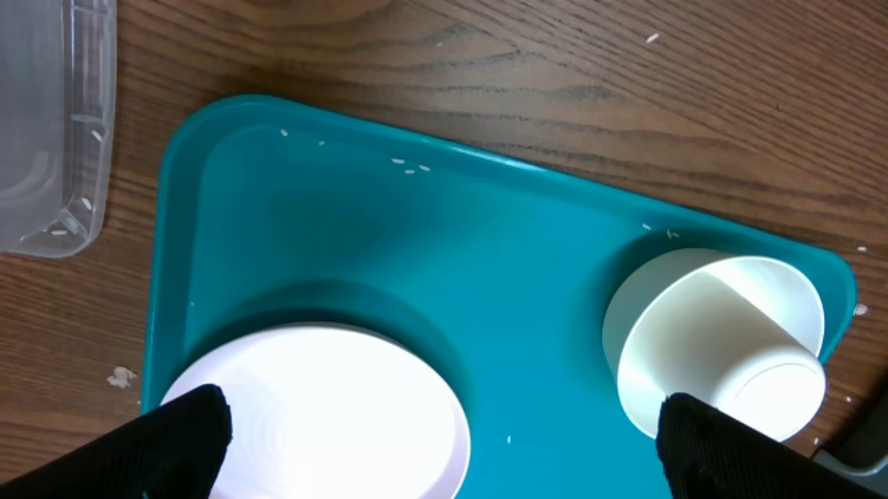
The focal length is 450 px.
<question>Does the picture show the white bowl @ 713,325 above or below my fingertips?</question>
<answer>In the picture, the white bowl @ 713,325 is above the fingertips.</answer>
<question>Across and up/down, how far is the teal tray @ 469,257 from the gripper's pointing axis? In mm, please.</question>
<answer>Shift 14 millimeters right and 45 millimeters down.</answer>
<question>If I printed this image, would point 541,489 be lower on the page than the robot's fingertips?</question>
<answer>Yes.</answer>
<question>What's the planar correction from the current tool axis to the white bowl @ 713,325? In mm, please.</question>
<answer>Shift 132 millimeters right and 57 millimeters down.</answer>
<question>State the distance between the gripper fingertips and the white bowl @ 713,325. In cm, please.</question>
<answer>Close to 18.2 centimeters.</answer>
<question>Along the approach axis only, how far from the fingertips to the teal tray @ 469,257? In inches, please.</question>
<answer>The teal tray @ 469,257: 6.3 inches.</answer>
